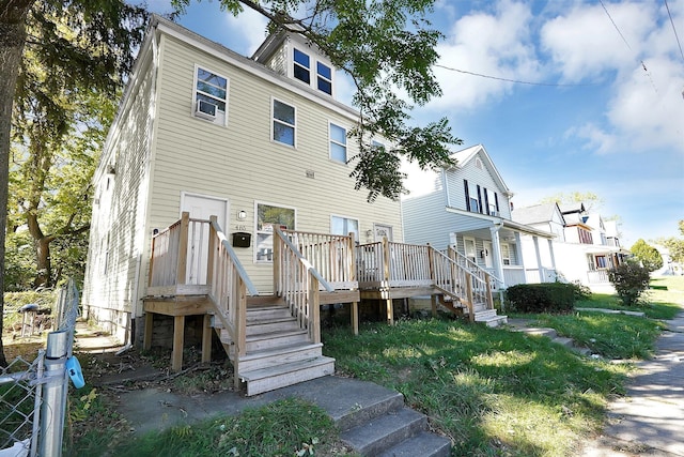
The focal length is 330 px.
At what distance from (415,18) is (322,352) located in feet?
21.0

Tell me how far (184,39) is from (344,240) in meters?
5.58

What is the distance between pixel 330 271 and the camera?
21.5 feet

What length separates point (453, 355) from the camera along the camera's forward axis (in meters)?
5.23

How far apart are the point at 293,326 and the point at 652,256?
40.2 meters

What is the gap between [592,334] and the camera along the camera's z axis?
734cm

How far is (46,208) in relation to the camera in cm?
1652

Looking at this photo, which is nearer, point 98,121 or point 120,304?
point 120,304

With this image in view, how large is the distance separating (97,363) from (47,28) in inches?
253

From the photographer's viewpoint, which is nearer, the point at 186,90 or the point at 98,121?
the point at 186,90

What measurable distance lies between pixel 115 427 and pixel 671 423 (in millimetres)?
5797

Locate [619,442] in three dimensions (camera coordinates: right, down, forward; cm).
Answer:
(285, 220, 334)

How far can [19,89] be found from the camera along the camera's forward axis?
258 inches

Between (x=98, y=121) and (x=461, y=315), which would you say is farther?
(x=98, y=121)

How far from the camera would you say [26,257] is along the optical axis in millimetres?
18219

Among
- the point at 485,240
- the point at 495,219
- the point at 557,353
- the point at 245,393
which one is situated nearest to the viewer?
the point at 245,393

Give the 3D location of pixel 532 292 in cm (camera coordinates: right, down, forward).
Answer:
(648, 218, 1105)

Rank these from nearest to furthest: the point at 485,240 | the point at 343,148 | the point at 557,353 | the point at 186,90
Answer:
the point at 557,353 < the point at 186,90 < the point at 343,148 < the point at 485,240

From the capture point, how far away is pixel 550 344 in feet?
20.8

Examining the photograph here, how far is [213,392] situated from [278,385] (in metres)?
0.78

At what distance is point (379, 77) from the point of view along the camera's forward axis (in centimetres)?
736

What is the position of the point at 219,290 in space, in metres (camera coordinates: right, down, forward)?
(-1.71, 0.87, 4.54)

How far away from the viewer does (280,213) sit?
8.20 meters
